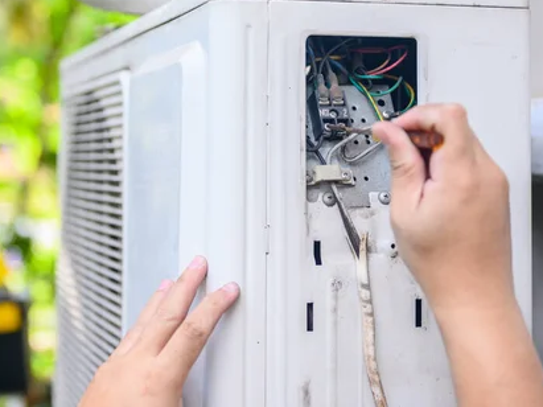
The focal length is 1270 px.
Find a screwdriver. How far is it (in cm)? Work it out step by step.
Position in the image: (414, 135)
Opposite edges: (333, 127), (444, 142)
Span in the image = sqrt((444 - 333)^2 + (142 - 127)^2) = 112 px
Real span: about 8.0 cm
Depth = focal length * real span / span in the image = 1270 * 8.0 / 112 = 90.7 cm
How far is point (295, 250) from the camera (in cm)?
96.5
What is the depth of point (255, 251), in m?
0.961
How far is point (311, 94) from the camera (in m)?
0.987
